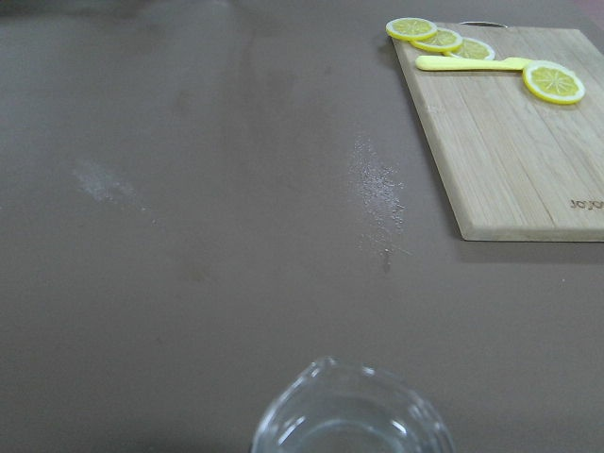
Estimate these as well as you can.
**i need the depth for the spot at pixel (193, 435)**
It's 224 mm away.

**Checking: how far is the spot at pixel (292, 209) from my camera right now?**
Roughly 333 mm from the viewpoint.

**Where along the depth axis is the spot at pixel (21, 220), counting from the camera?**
Depth: 309 mm.

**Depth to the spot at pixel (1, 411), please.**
Estimated at 225 mm.

